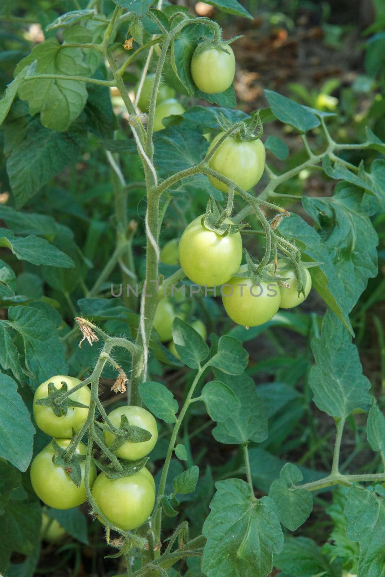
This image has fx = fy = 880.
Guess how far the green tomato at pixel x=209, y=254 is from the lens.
0.672 m
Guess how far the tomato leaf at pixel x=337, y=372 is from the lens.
0.851 m
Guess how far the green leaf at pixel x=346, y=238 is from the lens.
0.807 m
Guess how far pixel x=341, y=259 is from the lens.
0.806 m
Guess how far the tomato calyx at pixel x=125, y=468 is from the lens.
0.692 m
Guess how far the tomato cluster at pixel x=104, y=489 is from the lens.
0.684 m
